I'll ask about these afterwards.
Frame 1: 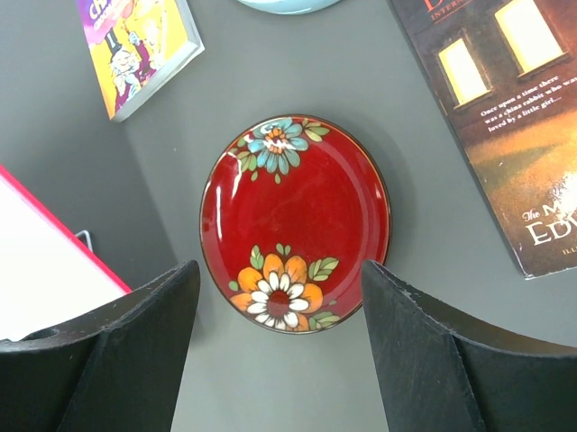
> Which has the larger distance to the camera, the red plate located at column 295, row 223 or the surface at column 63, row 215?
surface at column 63, row 215
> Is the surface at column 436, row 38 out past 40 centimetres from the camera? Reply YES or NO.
NO
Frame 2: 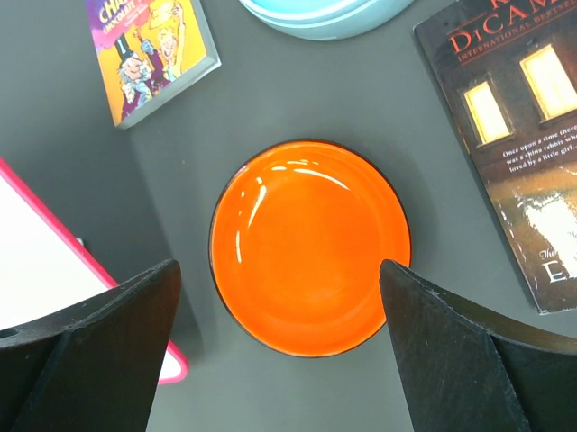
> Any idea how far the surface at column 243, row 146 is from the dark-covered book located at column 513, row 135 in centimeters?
19.8
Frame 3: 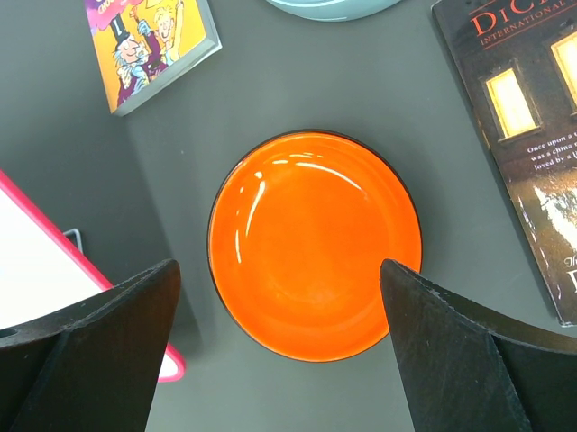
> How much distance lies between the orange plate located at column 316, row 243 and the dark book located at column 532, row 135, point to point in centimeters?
14.1
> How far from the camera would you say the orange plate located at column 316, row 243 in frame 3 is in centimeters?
24.7
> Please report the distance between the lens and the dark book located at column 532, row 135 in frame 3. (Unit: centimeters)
18.8
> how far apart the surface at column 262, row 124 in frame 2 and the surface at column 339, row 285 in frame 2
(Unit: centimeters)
14.5
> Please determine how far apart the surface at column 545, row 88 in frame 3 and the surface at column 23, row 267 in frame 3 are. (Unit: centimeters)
33.1
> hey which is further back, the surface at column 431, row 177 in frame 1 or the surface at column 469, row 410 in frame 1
surface at column 431, row 177 in frame 1
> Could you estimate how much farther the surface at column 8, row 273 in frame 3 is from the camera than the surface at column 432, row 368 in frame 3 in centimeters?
14.1
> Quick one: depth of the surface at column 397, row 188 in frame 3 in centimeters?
21.1
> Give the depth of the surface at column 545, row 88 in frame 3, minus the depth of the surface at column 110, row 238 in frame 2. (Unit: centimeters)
-18.1
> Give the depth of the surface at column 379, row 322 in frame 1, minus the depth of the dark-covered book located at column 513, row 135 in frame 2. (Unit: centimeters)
-8.8
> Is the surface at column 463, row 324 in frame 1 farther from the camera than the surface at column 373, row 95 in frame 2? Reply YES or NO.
NO
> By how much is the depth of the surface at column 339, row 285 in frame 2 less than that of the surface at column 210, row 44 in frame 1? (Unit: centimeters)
6.0
